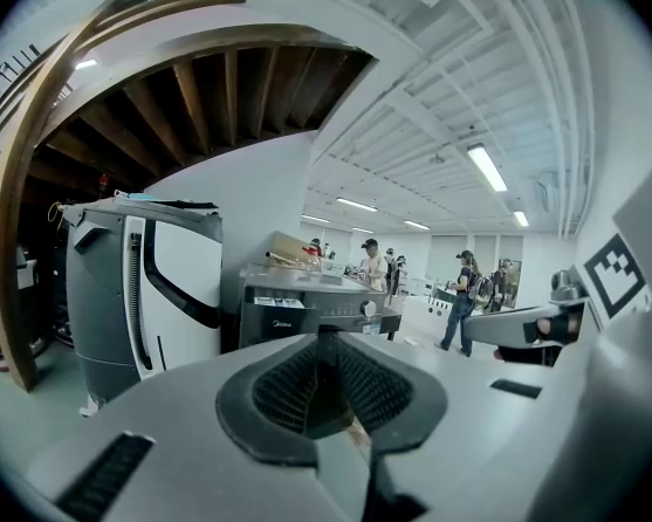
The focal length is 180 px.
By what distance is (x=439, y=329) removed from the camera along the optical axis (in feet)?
9.320

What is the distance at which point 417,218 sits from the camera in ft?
16.524

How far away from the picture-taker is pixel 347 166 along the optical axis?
291.2 centimetres

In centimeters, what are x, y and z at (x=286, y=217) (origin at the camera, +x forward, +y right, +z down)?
(199.9, -46.7, -51.4)

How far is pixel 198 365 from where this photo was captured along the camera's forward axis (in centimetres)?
6.8

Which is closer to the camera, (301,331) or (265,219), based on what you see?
(301,331)

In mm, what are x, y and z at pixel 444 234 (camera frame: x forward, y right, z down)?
(5510, 4192, -908)

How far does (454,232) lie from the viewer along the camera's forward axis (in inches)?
208.39

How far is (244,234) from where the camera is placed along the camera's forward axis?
1.748 meters

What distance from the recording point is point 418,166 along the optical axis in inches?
97.32

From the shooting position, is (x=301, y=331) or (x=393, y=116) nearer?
(x=301, y=331)

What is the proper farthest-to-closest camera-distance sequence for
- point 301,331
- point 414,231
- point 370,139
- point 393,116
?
point 414,231 → point 370,139 → point 393,116 → point 301,331

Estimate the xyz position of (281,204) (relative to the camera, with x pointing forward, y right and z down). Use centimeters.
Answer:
(193.3, -51.3, -65.1)

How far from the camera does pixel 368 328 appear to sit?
0.712 metres

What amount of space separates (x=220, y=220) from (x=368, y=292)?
74.8 cm

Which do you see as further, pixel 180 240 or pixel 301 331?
pixel 180 240

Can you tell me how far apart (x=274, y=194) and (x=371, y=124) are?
1457mm

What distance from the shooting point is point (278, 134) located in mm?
1638

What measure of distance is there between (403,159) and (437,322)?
294.7 cm

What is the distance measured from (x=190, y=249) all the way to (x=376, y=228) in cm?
590.1

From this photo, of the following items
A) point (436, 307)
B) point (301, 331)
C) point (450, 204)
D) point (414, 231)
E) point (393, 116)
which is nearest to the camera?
point (301, 331)

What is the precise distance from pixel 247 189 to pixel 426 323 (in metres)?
3.762

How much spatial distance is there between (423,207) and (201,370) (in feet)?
16.581
